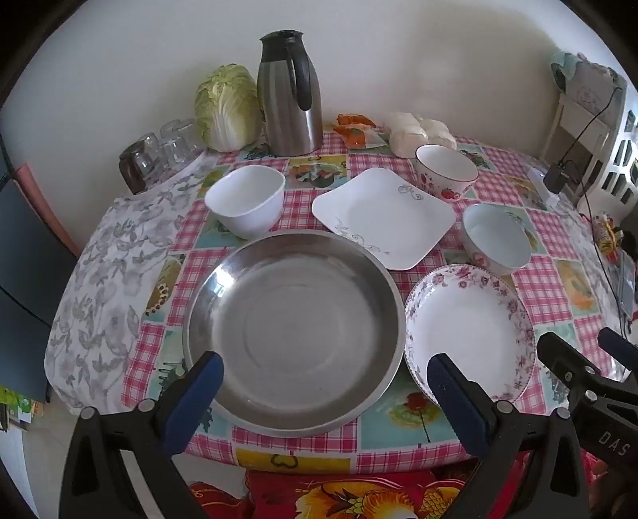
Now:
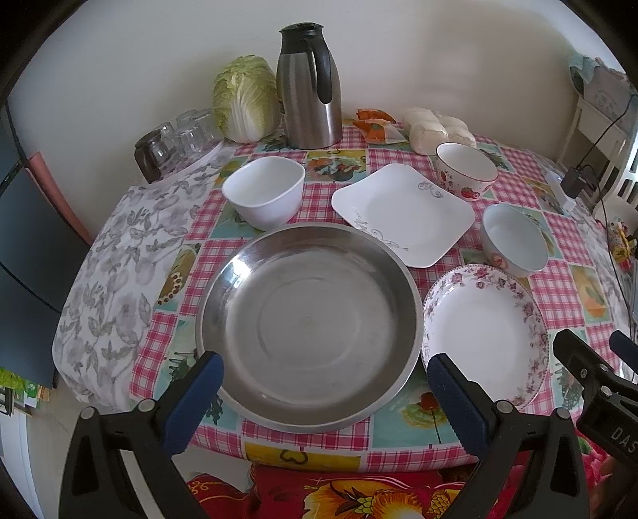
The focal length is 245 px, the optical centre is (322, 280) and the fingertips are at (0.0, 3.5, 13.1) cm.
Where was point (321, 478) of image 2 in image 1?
[313, 481]
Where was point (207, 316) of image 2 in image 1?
[193, 326]
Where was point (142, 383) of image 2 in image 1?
[133, 394]
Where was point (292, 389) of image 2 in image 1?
[280, 394]
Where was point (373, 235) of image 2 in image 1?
[354, 240]
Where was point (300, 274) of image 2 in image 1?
[283, 281]
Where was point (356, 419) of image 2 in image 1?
[344, 421]
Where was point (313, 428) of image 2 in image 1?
[302, 431]
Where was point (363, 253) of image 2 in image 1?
[343, 258]
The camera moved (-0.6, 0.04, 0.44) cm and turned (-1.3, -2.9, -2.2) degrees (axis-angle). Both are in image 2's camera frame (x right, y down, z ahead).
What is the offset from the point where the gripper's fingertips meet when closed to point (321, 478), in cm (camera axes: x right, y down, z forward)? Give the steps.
Same point in image 1: (313, 481)
Lens distortion: too large to triangulate
Depth ≈ 17.2 cm
Right of the camera ≈ -0.1 cm
Down from the camera ≈ 18.1 cm
Offset = (right, down, depth) - fingertips = (-0.1, 18.1, 17.2) - (0.0, 3.5, 13.1) = (-0.1, 14.6, 4.1) cm
Between the fingers? no
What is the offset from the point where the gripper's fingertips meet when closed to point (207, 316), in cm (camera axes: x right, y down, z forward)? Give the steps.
Same point in image 1: (193, 326)
Lens distortion: too large to triangulate
Depth ≈ 24.5 cm
Right of the camera ≈ -12.6 cm
Down from the camera ≈ 3.9 cm
Offset = (right, down, depth) - fingertips = (-12.6, 3.9, 24.5) - (0.0, 3.5, 13.1) = (-12.6, 0.4, 11.4) cm
Between the fingers? no
